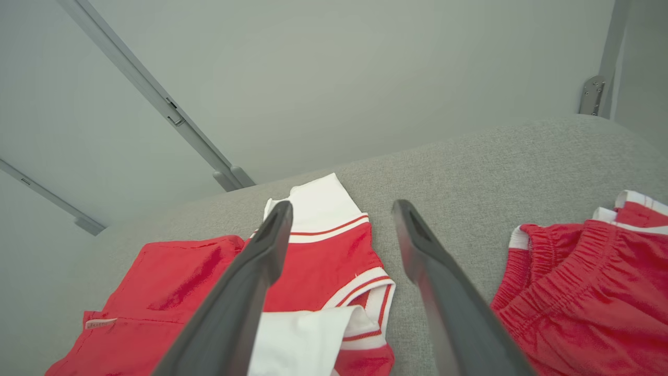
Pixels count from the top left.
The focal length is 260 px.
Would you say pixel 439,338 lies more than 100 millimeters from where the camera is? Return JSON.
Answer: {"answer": false}
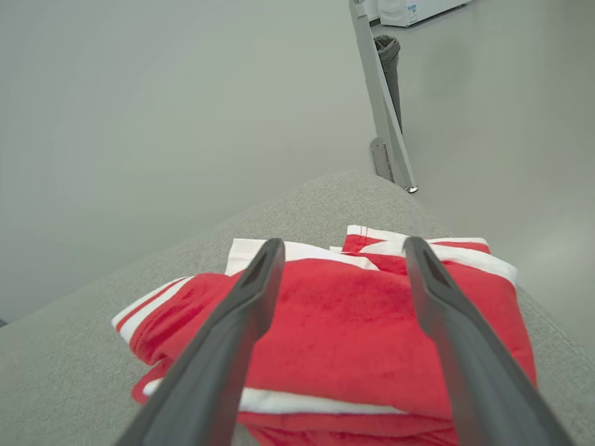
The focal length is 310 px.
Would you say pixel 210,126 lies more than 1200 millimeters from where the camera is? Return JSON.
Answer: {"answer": false}
